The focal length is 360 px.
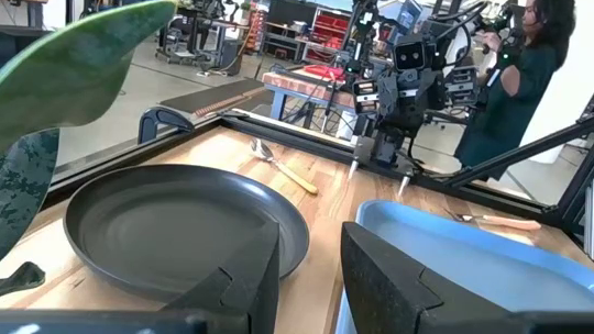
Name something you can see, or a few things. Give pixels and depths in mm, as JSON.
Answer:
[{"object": "person", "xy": [523, 76], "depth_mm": 1843}]

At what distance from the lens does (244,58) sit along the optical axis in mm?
5632

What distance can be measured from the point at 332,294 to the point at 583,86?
493.8 centimetres

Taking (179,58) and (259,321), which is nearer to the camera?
(259,321)

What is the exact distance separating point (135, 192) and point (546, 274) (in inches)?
22.43

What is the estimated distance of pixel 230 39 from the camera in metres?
5.52

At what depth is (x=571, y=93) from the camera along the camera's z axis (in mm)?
4106

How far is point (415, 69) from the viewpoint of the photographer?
575 mm

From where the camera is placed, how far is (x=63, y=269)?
305mm

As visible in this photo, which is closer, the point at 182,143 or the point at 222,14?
the point at 182,143

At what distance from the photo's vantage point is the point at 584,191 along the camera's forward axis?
677 millimetres

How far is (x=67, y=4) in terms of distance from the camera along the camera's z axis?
3738mm

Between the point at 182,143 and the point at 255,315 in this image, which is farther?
the point at 182,143

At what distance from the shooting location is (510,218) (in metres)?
0.70

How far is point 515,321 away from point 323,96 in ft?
5.99

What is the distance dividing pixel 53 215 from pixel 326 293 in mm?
304

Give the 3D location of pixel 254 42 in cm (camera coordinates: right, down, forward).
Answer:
(-64.1, -186.1, 534.3)

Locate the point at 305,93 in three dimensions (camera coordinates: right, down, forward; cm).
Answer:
(3.9, -37.3, 184.0)
